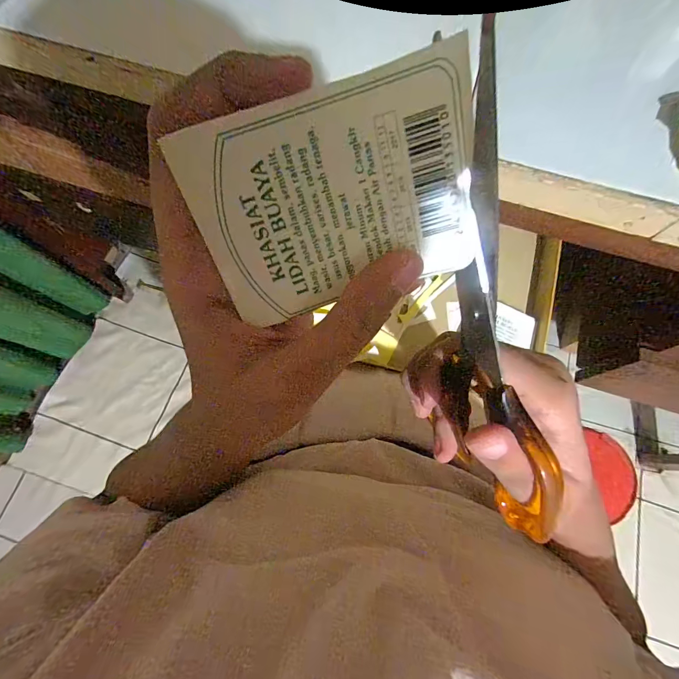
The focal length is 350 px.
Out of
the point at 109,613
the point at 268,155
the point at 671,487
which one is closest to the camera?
the point at 268,155

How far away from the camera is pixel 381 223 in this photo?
106 millimetres

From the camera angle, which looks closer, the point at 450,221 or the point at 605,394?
the point at 450,221

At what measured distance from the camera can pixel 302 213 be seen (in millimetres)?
103

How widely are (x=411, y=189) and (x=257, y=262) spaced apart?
0.164ft

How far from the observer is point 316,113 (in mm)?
91

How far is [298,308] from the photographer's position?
0.378 ft

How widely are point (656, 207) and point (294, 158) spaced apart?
276 mm

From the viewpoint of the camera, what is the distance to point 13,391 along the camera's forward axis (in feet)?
2.784

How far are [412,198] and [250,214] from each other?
47 millimetres

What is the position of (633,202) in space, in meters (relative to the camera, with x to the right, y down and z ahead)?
(0.205, -0.095, 0.243)

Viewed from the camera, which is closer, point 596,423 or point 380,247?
point 380,247

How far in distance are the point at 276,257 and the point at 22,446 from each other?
1.152 m

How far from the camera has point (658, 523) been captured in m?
0.914

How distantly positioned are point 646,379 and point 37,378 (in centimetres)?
157.6

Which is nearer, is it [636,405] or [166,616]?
[166,616]

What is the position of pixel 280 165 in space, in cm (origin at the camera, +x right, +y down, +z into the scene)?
(-1.6, -4.8, 9.5)

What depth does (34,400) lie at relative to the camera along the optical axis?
0.900 meters

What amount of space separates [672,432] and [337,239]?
3.743ft

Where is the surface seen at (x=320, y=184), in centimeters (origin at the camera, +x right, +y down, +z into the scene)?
(-0.5, -4.4, 10.0)

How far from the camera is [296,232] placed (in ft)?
0.343

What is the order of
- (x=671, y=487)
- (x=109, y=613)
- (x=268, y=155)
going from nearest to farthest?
(x=268, y=155) < (x=109, y=613) < (x=671, y=487)

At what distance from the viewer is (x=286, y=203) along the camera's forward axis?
0.329 ft
